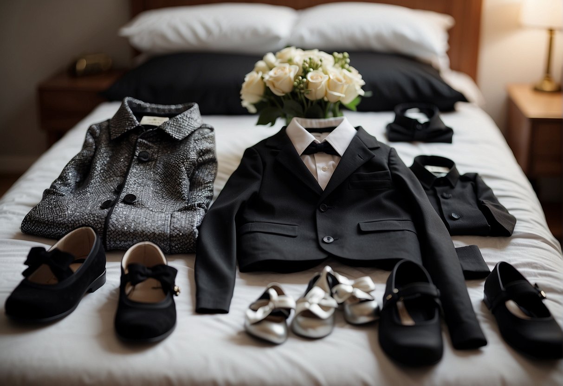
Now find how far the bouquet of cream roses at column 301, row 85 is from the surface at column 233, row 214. 0.34 metres
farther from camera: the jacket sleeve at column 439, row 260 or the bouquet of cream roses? the bouquet of cream roses
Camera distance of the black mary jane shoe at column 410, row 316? 1.28 metres
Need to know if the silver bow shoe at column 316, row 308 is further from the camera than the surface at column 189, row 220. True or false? false
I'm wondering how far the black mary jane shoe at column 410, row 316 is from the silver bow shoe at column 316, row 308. 0.16 metres
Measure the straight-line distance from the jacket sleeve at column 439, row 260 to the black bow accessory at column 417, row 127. 0.54 metres
